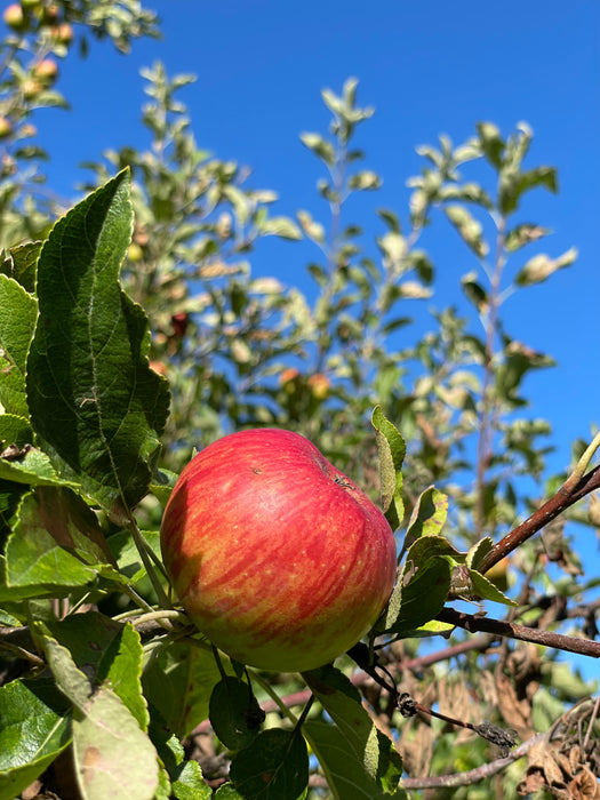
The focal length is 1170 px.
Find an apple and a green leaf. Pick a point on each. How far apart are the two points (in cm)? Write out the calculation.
Apple: at (277, 552), depth ≈ 35.8 cm
Green leaf: at (93, 357), depth ≈ 34.8 cm
Difference in the image plane ≈ 8.1 cm
Depth difference = 35.8 − 34.8 = 1.0 cm
Total distance = √(difference in the image plane² + depth difference²) = √(8.1² + 1.0²) = 8.2 cm
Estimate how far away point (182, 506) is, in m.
0.376
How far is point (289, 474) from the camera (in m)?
0.377
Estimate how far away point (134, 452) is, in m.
0.363
